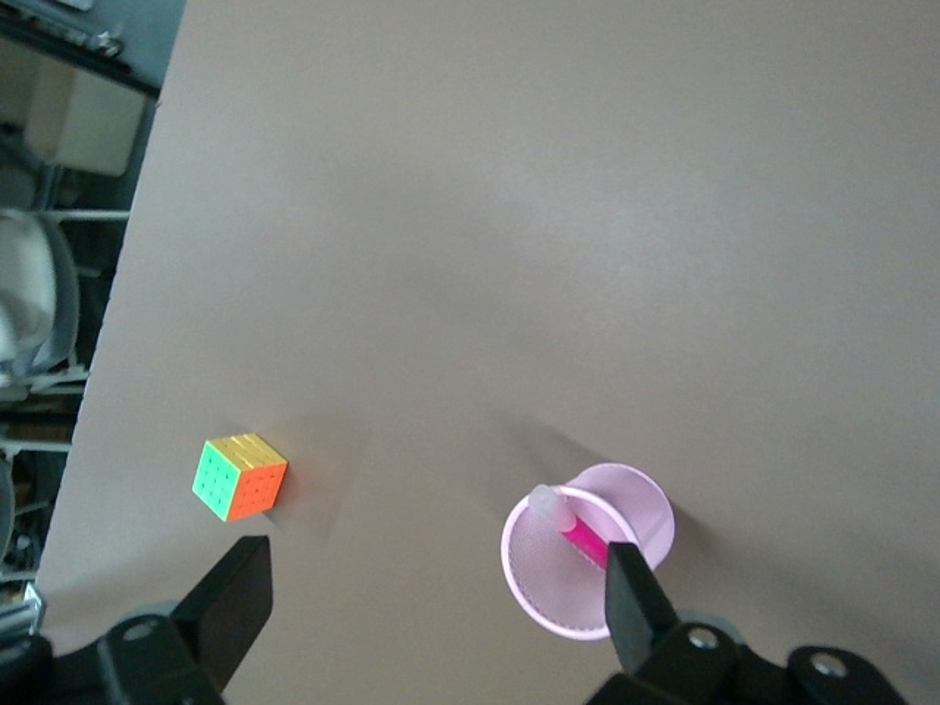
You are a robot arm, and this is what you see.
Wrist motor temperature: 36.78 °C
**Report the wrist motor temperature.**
The wrist motor temperature is 36.78 °C.

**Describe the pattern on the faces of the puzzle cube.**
Its faces are divided into a grid of small squares, with a different colour on each visible face.

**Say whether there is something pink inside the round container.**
Yes, a pink pen-like object

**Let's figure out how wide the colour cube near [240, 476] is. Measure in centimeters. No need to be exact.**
8 cm

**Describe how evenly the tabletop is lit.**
Unevenly, with soft shadows

